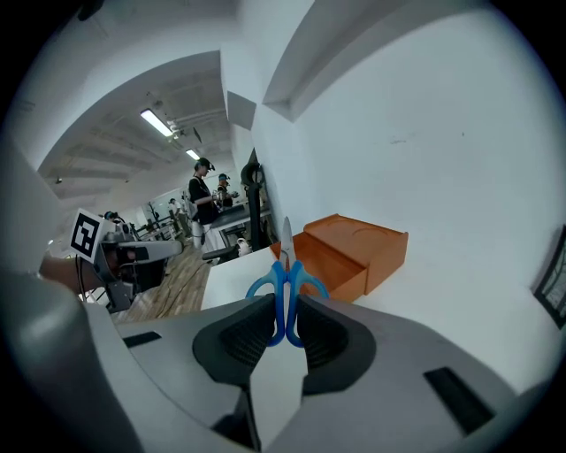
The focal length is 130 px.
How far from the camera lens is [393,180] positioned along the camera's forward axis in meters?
0.343

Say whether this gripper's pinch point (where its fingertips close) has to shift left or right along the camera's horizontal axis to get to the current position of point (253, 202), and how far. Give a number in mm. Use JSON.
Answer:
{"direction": "left", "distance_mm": 214}

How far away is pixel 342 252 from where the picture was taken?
276 mm

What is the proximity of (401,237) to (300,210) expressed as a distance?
0.714 meters

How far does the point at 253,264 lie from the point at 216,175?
17.790 ft

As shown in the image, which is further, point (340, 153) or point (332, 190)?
point (332, 190)

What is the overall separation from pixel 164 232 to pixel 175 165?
251.6 centimetres

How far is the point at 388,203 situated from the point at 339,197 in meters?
0.259

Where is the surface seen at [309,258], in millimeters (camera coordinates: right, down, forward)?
(81, 97, 398)

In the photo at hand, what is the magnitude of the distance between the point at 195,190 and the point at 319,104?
1856mm

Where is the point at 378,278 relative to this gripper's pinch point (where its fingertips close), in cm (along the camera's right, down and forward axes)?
(19.9, 5.1, 12.3)

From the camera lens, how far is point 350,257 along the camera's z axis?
25.2 cm

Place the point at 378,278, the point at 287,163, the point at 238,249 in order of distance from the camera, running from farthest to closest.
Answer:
the point at 238,249, the point at 287,163, the point at 378,278

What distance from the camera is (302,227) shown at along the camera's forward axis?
37.61 inches

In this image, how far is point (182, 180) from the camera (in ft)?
13.890

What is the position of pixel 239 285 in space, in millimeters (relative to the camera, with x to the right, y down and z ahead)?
(-125, 164, 349)

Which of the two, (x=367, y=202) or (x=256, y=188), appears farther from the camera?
(x=256, y=188)

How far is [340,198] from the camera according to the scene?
0.614m

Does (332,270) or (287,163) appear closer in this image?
(332,270)

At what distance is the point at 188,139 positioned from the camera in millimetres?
3136

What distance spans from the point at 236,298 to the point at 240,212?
1562 mm

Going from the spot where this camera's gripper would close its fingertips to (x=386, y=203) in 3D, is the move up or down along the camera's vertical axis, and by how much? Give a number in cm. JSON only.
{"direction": "up", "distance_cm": 13.8}

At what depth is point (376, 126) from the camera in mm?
321

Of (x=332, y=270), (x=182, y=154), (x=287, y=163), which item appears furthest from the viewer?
(x=182, y=154)

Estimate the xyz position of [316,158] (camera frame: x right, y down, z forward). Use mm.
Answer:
(181, -381, 684)

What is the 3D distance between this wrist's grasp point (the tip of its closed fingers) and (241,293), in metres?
0.262

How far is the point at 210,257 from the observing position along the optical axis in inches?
33.96
